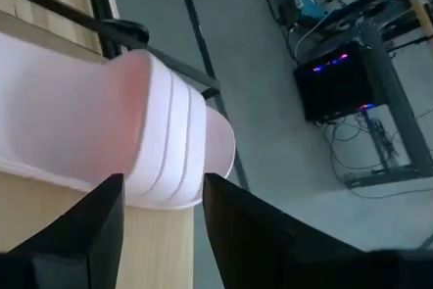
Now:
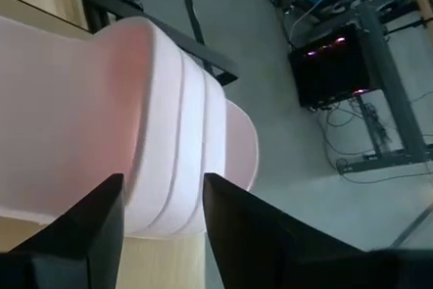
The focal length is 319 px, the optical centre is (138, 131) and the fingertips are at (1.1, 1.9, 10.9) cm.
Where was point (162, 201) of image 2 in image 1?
[153, 178]
